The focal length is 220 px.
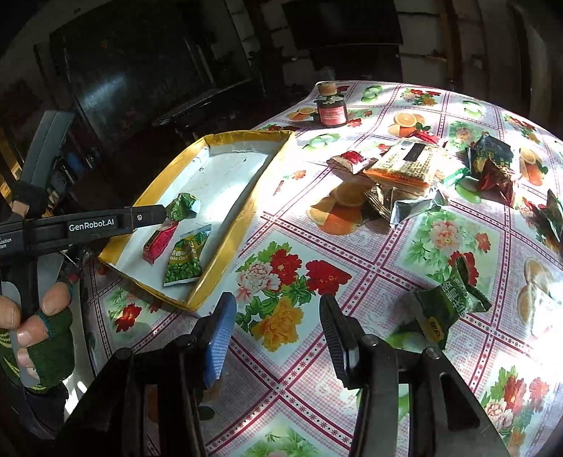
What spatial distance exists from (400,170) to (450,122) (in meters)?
0.258

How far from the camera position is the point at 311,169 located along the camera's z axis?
304 millimetres

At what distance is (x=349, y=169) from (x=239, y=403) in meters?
0.280

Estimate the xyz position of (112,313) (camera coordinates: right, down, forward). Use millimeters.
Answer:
(-205, 101, 198)

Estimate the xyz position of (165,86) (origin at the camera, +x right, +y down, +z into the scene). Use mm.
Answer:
(-1552, -1954, 2267)

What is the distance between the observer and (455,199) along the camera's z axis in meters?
0.194

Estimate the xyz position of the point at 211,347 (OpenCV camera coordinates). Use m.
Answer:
(-0.027, 0.045, 0.072)

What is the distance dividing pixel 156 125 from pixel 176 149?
72.2cm

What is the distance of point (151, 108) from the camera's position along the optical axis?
2253mm

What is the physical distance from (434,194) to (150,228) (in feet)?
1.219

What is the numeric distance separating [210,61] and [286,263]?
359.0cm

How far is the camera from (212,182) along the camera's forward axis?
33.9 centimetres

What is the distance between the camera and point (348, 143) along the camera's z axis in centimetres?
33.1

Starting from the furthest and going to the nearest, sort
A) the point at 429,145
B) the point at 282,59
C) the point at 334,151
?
the point at 282,59 > the point at 334,151 > the point at 429,145

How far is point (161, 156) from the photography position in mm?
2469

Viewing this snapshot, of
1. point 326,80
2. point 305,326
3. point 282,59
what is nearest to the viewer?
point 305,326

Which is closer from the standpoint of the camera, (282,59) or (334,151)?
(334,151)

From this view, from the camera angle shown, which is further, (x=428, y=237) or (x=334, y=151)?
(x=334, y=151)

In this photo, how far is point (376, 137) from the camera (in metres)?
0.329

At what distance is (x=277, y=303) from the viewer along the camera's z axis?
6.87 inches

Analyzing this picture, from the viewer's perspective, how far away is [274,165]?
0.865 ft

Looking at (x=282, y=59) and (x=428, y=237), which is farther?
(x=282, y=59)

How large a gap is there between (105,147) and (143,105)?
0.737 metres
